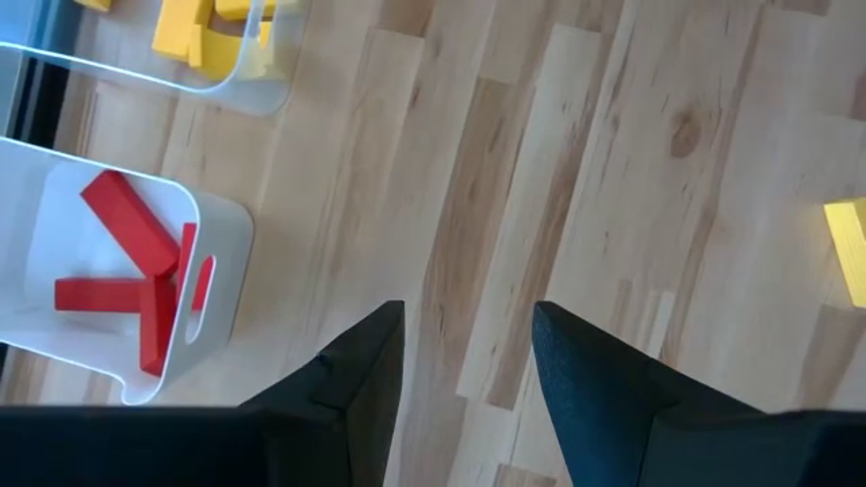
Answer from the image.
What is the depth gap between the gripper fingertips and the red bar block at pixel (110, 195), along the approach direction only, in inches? 8.8 in
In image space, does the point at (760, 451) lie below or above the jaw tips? below
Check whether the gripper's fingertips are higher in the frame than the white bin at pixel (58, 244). no
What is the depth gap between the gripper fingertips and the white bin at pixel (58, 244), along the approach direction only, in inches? 9.0 in
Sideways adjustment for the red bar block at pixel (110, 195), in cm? left 25.8 cm
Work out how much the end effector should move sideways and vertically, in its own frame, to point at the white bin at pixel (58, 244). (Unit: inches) left 12.3 in / down 2.4 in
